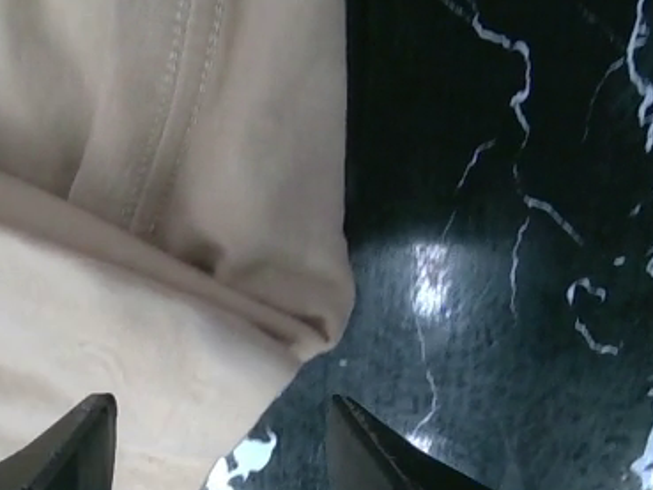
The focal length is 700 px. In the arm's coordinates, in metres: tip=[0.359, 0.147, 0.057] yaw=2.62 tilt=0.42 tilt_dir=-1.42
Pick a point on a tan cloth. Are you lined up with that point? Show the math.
Tan cloth: pixel (75, 92)
Going straight down, the gripper lands at: (244, 355)
Gap right in the picture: about -0.050 m
Gap up in the picture: about 0.054 m
Picture right, in the arm's axes = (cos(yaw), sin(yaw)) = (cos(2.62), sin(2.62)) = (-0.867, 0.498)
Picture up, in the arm's axes = (-sin(yaw), cos(yaw)) = (-0.498, -0.867)
Move = gap right * picture right + gap up * picture up = -0.050 * (-0.867, 0.498) + 0.054 * (-0.498, -0.867) = (0.016, -0.072) m
Goal = tip + move = (0.359, 0.147) + (0.016, -0.072) = (0.375, 0.075) m
Length of the move = sqrt(0.016^2 + (-0.072)^2) = 0.074 m
Lined up (within 0.02 m)? 0.074 >= 0.02, so no
